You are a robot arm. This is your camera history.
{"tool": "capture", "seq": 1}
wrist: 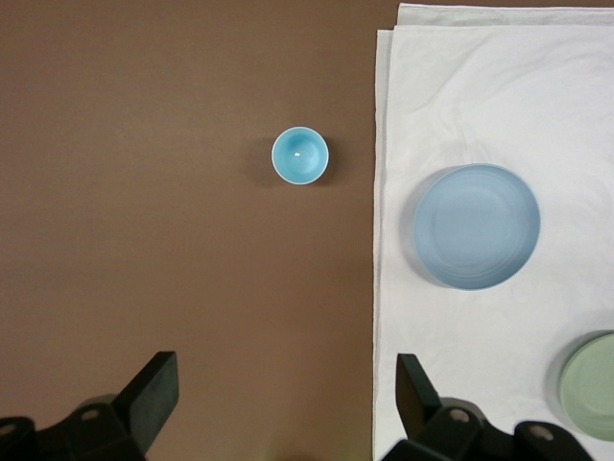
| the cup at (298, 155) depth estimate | 0.577 m |
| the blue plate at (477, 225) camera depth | 0.588 m |
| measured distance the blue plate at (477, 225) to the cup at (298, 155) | 0.302 m |
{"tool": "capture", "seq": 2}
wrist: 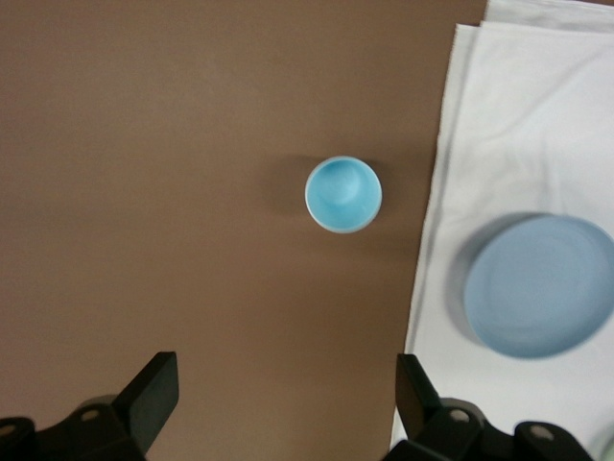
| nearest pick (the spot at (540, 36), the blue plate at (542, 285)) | the spot at (540, 36) |
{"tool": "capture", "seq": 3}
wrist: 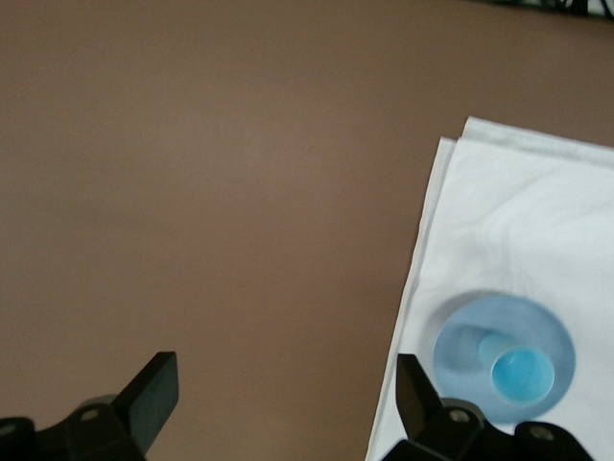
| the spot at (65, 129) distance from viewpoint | 0.610 m |
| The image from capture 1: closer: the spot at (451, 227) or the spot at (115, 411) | the spot at (115, 411) |
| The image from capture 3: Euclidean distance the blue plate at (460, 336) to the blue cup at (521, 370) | 0.089 m |
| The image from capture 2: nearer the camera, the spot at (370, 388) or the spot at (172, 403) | the spot at (172, 403) |
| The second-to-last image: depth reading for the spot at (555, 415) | 0.544 m |
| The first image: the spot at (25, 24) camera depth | 0.558 m |
